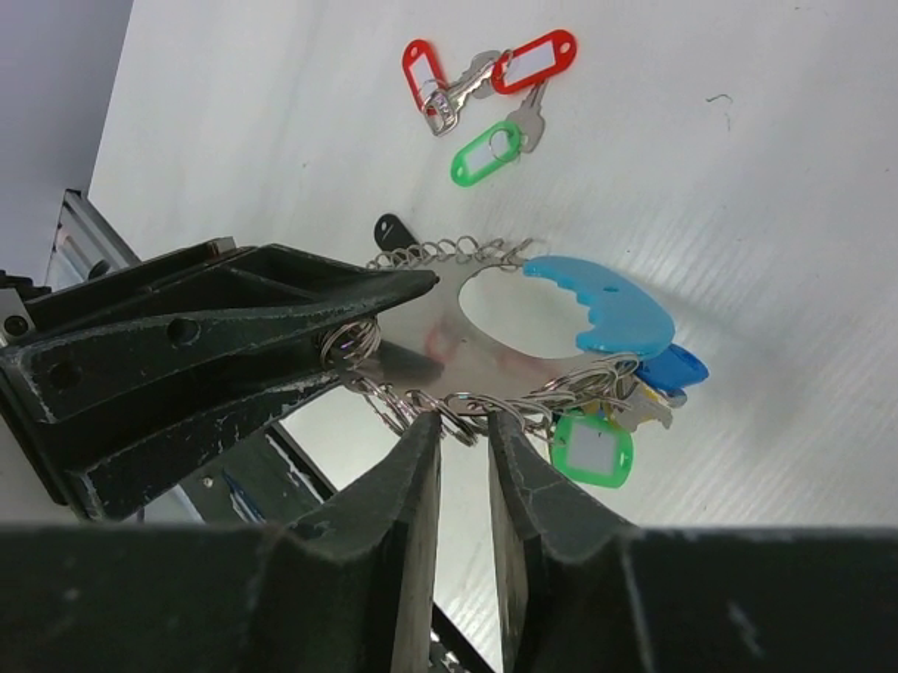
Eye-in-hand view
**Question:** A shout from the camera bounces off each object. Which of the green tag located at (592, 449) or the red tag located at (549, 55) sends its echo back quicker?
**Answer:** the green tag

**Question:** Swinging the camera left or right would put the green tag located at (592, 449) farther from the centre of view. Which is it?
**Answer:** left

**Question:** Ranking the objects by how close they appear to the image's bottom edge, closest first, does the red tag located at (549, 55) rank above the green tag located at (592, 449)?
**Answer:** no

